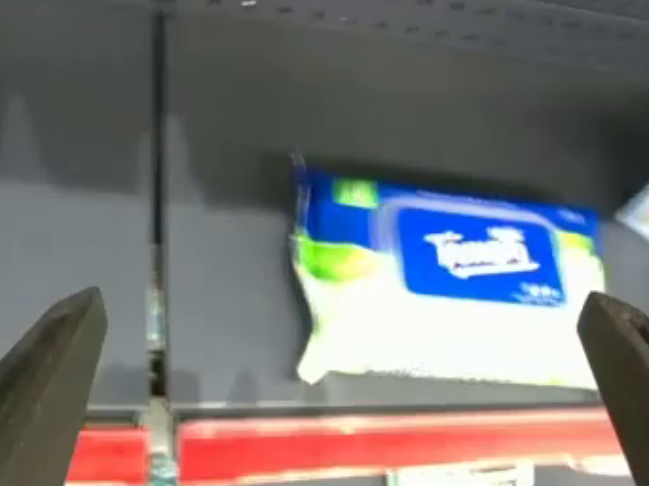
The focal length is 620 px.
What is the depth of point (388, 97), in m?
0.444
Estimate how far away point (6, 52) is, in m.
0.375
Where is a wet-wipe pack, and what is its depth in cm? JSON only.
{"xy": [448, 278], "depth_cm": 32.7}
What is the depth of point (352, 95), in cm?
43.6
